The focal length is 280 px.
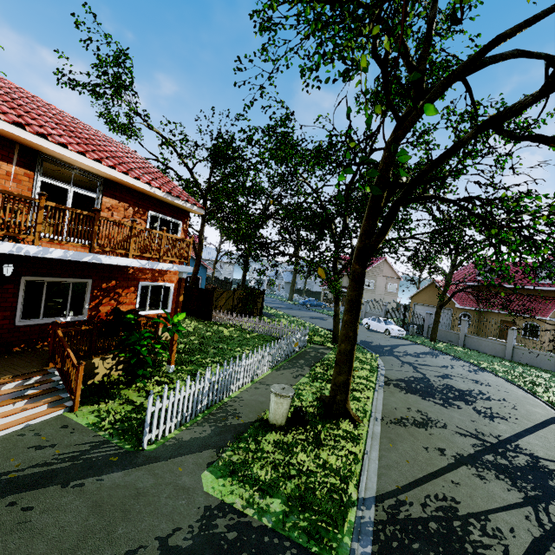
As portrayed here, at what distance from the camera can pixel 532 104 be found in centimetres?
419

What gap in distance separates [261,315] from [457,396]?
58.2 feet

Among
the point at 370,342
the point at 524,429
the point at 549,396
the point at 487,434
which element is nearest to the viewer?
the point at 487,434

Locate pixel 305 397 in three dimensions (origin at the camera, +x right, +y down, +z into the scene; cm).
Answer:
(96, 409, 946)

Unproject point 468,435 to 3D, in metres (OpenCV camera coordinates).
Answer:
(5.82, 4.82, 8.45)

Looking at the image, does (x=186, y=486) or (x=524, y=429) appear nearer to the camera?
(x=186, y=486)

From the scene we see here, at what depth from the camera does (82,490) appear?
15.0 ft

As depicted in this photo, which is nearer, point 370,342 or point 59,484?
point 59,484

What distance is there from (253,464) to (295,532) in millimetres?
1475

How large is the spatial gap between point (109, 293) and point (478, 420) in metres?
14.0

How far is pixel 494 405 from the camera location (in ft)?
37.2

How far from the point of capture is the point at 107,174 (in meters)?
9.33

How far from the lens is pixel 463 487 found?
6.04 m

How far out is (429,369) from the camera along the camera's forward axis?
1562 centimetres

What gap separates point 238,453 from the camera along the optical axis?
6.00m

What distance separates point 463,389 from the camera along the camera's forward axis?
1283 cm

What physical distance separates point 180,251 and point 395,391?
33.3 feet

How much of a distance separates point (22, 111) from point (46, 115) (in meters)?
1.38

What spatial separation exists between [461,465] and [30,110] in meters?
15.7

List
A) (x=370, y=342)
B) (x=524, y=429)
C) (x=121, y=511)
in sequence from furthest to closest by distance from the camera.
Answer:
(x=370, y=342), (x=524, y=429), (x=121, y=511)

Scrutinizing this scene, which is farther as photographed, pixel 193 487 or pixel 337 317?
pixel 337 317

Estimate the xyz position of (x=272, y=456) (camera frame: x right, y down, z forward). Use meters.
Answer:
(-0.10, 3.84, 5.95)

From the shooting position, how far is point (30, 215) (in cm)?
791
